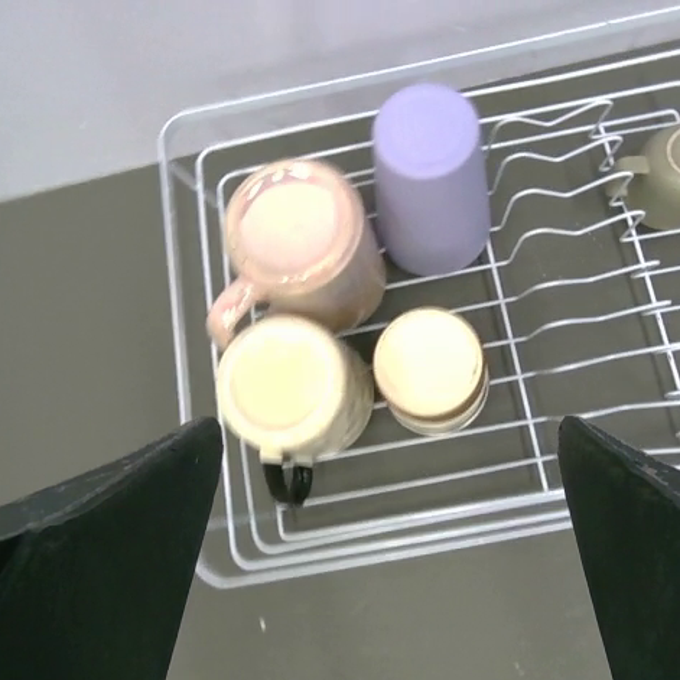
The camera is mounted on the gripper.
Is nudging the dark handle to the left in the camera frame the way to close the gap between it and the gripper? no
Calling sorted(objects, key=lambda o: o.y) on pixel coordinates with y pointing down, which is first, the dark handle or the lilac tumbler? the lilac tumbler
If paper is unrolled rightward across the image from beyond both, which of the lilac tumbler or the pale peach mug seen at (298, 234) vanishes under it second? the lilac tumbler
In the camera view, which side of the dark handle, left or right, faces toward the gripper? right
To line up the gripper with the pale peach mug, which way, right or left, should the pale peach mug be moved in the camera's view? right
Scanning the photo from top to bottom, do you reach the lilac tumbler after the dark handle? no
